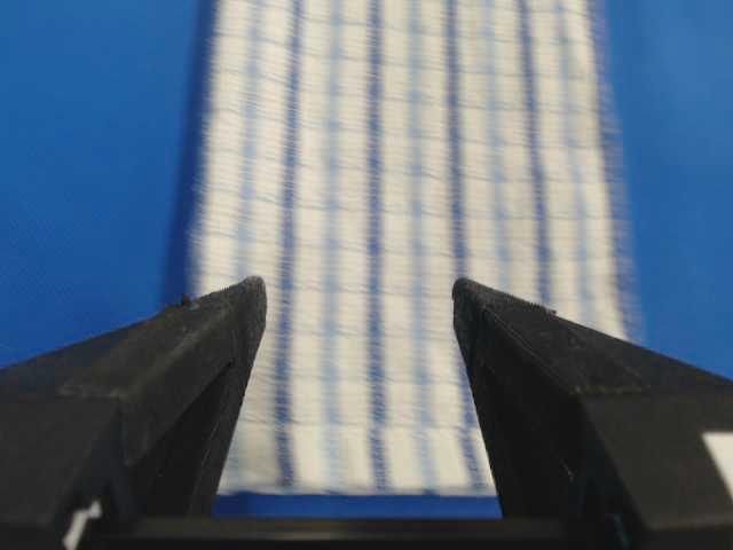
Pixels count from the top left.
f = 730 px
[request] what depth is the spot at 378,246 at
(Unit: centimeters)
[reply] 23.1 centimetres
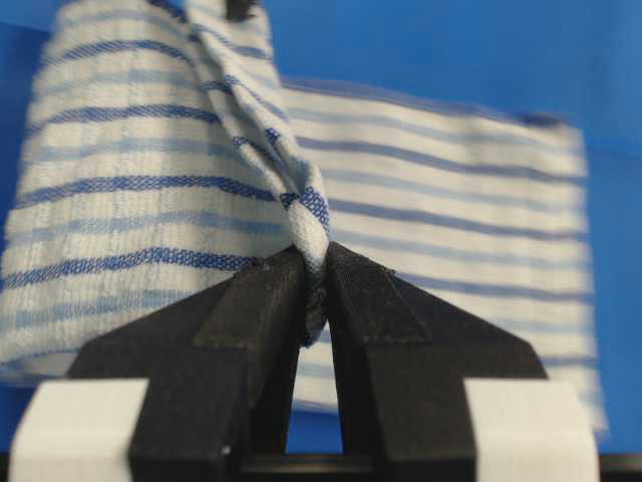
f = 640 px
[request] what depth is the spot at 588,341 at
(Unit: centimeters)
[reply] 26.2 centimetres
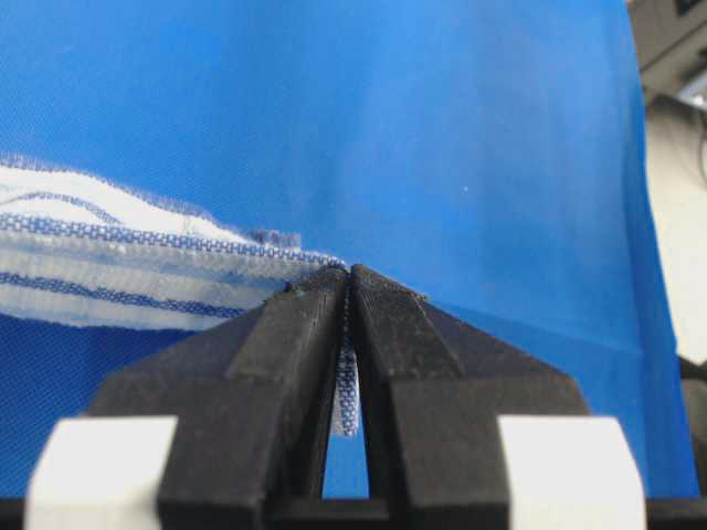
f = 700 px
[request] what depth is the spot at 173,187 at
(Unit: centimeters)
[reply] 27.5 centimetres
